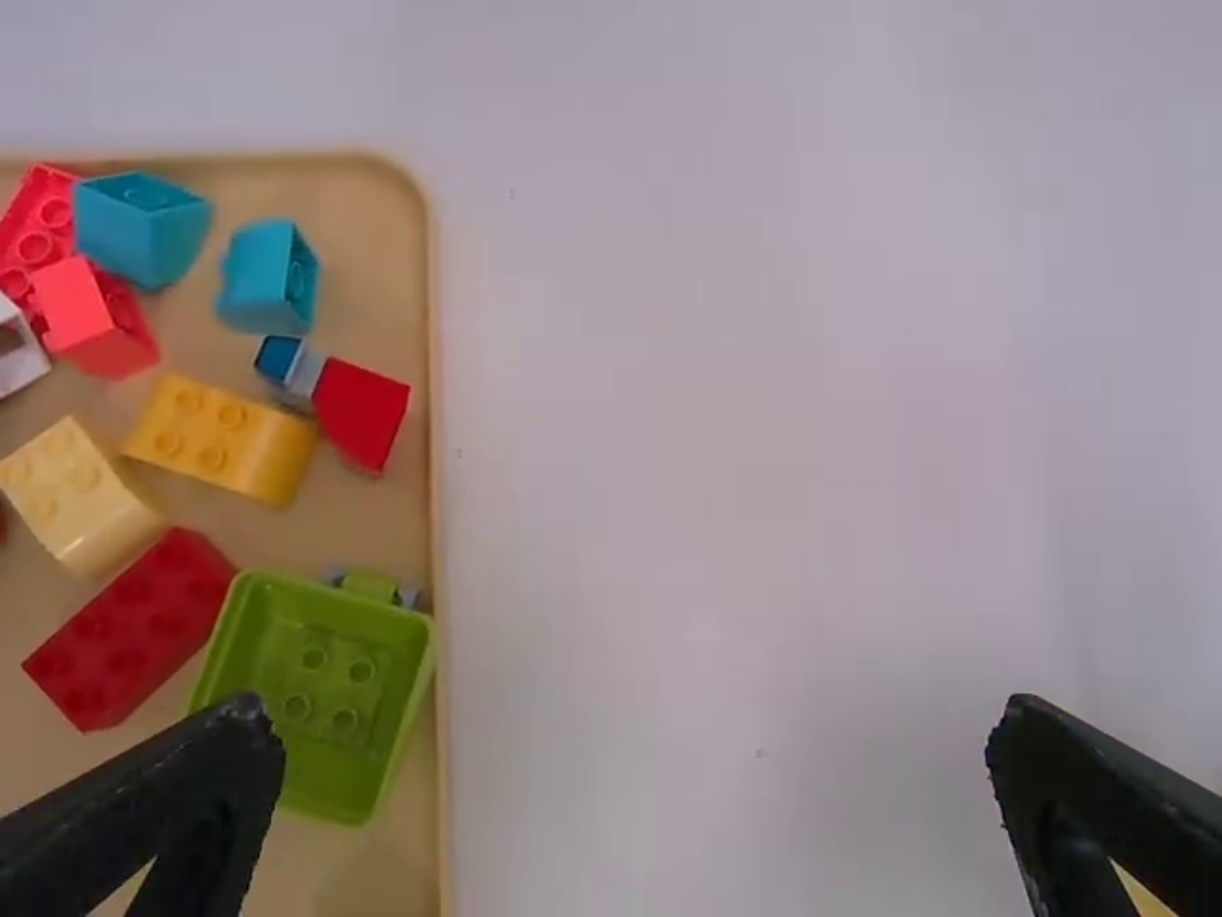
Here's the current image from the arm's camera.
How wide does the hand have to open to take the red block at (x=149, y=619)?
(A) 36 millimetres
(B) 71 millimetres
A
